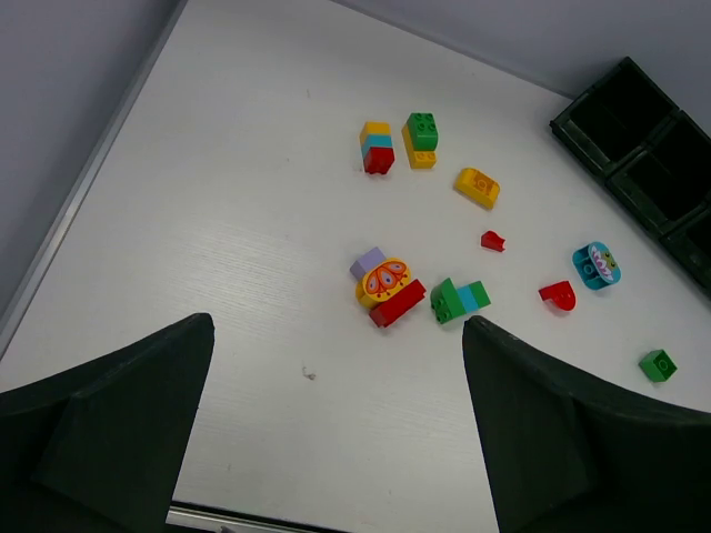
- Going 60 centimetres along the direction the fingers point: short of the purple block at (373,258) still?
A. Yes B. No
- B
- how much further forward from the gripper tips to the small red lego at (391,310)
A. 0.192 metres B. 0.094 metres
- A
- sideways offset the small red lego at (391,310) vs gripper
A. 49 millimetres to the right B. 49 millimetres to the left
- A
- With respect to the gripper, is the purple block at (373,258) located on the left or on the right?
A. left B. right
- B
